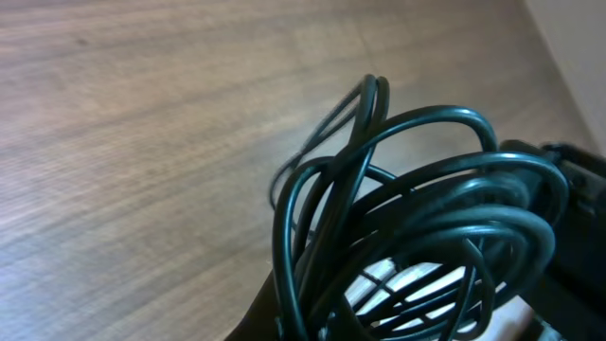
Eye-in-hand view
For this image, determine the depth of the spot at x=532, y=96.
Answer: About 53.2 cm.
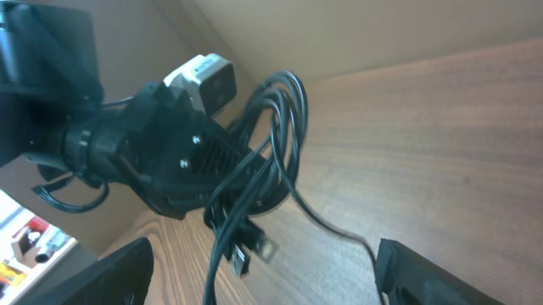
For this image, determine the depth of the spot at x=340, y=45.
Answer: About 62.7 cm.
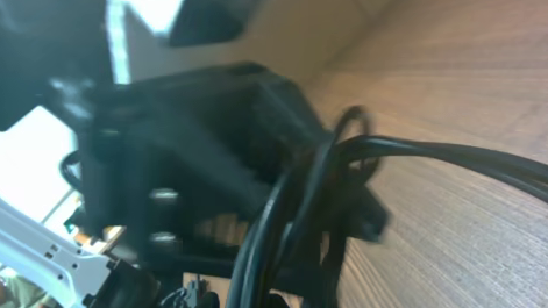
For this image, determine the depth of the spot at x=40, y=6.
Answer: About 16.1 cm.
